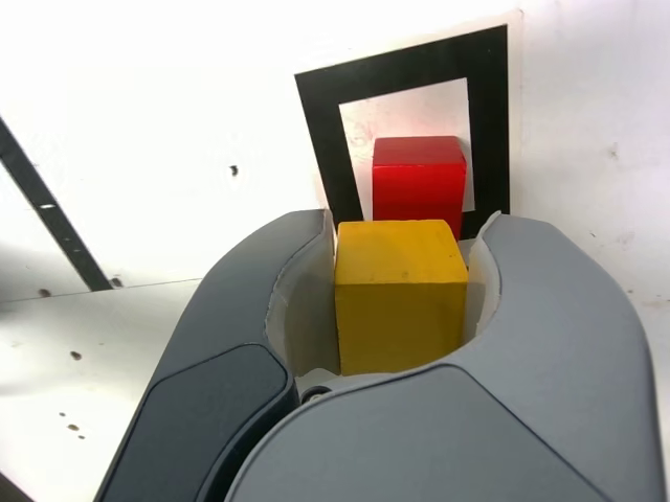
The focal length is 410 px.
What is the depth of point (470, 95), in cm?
19.3
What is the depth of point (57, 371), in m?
0.35
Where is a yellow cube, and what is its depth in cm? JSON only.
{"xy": [400, 303], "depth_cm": 11.9}
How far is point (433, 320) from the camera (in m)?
0.12
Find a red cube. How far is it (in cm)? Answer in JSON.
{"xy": [419, 183], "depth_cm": 17.8}
